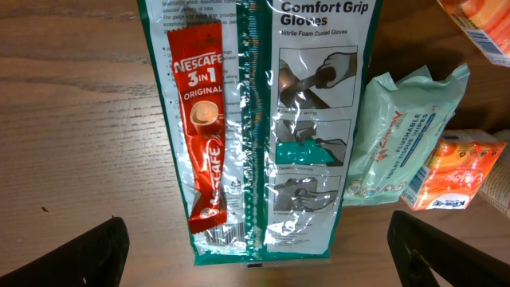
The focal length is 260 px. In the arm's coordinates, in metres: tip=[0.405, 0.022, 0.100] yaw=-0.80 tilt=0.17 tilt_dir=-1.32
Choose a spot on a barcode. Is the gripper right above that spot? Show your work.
Barcode: at (225, 234)
Where the gripper would land: (232, 124)
Error right in the image ≈ -0.010 m
Error up in the image ≈ -0.110 m
Image right, in the arm's axes = (cos(yaw), sin(yaw)) = (cos(-0.80), sin(-0.80)) = (0.697, -0.717)
Image up, in the arm's axes = (-sin(yaw), cos(yaw)) = (0.717, 0.697)
Move = error right × image right + error up × image up = -0.010 × (0.697, -0.717) + (-0.110) × (0.717, 0.697) = (-0.086, -0.070) m
Target = tip + move = (0.405, 0.022) + (-0.086, -0.070) = (0.319, -0.048) m
Distance to move = √((-0.086)² + (-0.070)²) = 0.111 m
Lined up (within 0.02 m)? 0.111 ≥ 0.02, so no
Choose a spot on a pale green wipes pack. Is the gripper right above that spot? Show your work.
Pale green wipes pack: at (408, 106)
Where the gripper would land: (232, 124)
Error right in the image ≈ 0.113 m
Error up in the image ≈ 0.016 m
Image right, in the arm's axes = (cos(yaw), sin(yaw)) = (cos(-0.80), sin(-0.80)) = (0.697, -0.717)
Image up, in the arm's axes = (-sin(yaw), cos(yaw)) = (0.717, 0.697)
Move = error right × image right + error up × image up = 0.113 × (0.697, -0.717) + 0.016 × (0.717, 0.697) = (0.090, -0.070) m
Target = tip + move = (0.405, 0.022) + (0.090, -0.070) = (0.495, -0.048) m
Distance to move = √(0.090² + (-0.070)²) = 0.114 m
Lined up (within 0.02 m)? 0.114 ≥ 0.02, so no
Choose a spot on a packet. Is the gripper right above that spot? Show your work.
Packet: at (447, 182)
Where the gripper would land: (232, 124)
Error right in the image ≈ 0.178 m
Error up in the image ≈ -0.057 m
Image right, in the arm's axes = (cos(yaw), sin(yaw)) = (cos(-0.80), sin(-0.80)) = (0.697, -0.717)
Image up, in the arm's axes = (-sin(yaw), cos(yaw)) = (0.717, 0.697)
Move = error right × image right + error up × image up = 0.178 × (0.697, -0.717) + (-0.057) × (0.717, 0.697) = (0.083, -0.167) m
Target = tip + move = (0.405, 0.022) + (0.083, -0.167) = (0.488, -0.145) m
Distance to move = √(0.083² + (-0.167)²) = 0.186 m
Lined up (within 0.02 m)? 0.186 ≥ 0.02, so no
